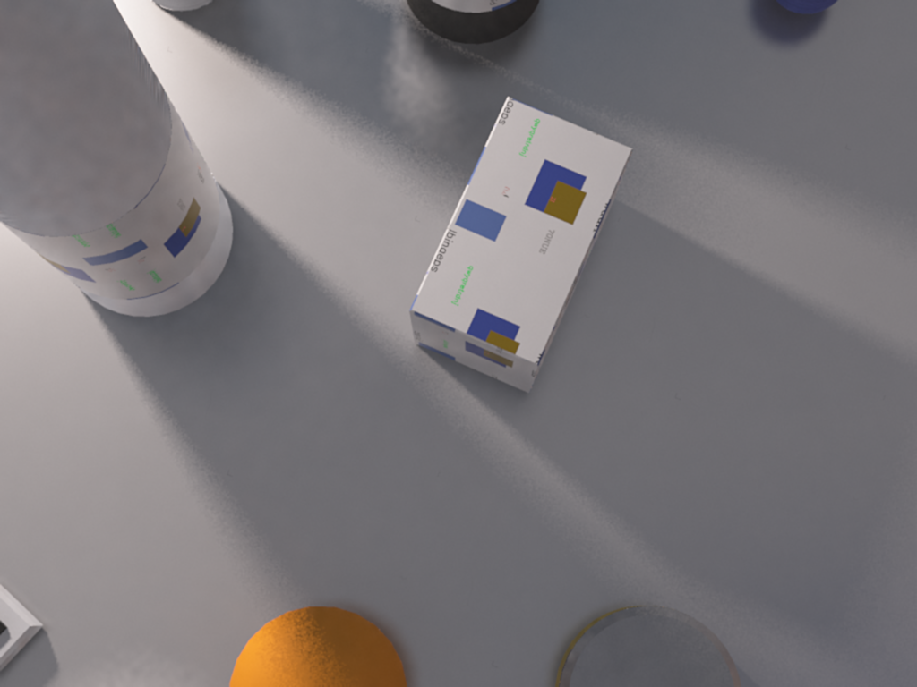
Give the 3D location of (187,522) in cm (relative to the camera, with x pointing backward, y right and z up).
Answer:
(-68.6, -13.4, -8.9)

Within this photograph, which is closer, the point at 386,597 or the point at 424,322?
the point at 424,322

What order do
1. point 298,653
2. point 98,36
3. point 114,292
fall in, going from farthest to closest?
point 114,292, point 298,653, point 98,36

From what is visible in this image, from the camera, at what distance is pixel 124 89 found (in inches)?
19.19

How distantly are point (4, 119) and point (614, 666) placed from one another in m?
0.363

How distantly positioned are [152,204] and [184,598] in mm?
214

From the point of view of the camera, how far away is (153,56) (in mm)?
732

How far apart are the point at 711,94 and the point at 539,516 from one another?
24.0 cm

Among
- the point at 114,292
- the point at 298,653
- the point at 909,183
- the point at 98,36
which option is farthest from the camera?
the point at 909,183

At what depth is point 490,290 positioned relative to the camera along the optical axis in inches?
24.66

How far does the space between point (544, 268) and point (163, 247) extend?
0.170 m

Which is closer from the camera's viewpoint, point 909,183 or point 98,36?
point 98,36

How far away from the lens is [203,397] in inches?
27.47

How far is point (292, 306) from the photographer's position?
0.707 m

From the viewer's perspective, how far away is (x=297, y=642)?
1.997 feet

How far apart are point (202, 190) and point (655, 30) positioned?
26.3 centimetres

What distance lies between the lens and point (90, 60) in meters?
0.470

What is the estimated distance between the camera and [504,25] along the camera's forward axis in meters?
0.718

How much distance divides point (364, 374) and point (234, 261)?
0.090 meters

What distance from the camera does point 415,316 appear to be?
2.070ft

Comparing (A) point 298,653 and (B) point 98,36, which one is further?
(A) point 298,653

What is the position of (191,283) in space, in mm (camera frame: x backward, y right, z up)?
(-680, -131, 30)

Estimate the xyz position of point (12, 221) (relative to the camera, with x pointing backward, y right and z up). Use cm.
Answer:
(-53.9, -17.4, 4.8)
